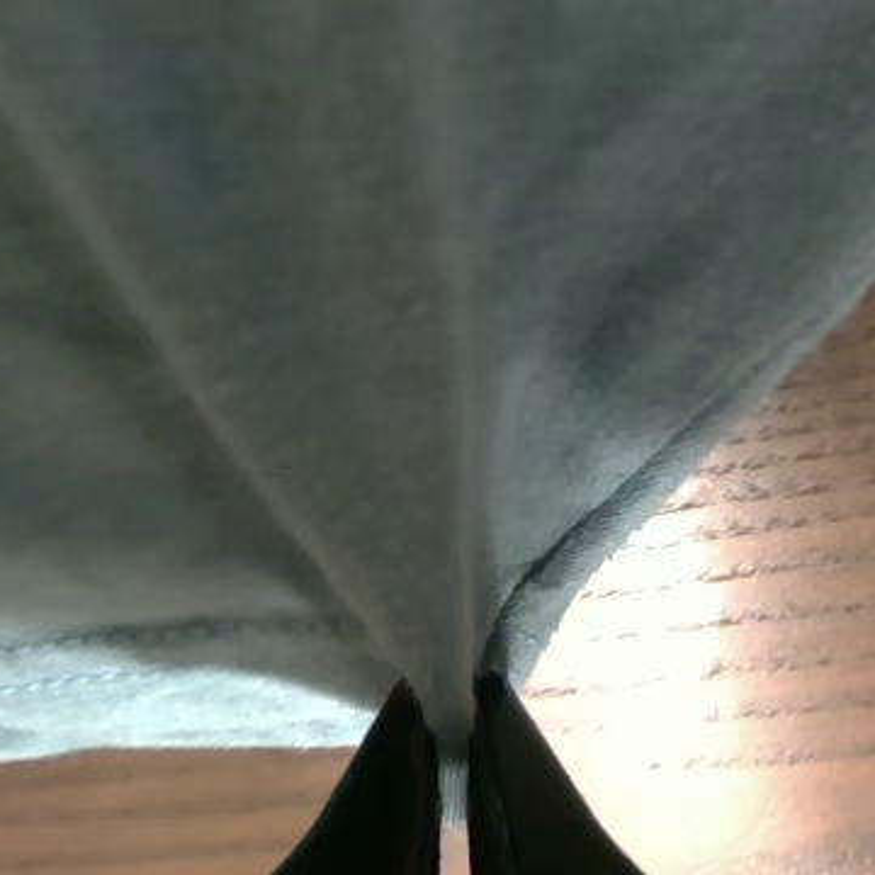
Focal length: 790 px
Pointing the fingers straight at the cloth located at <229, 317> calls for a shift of 20 millimetres left and 50 millimetres up.
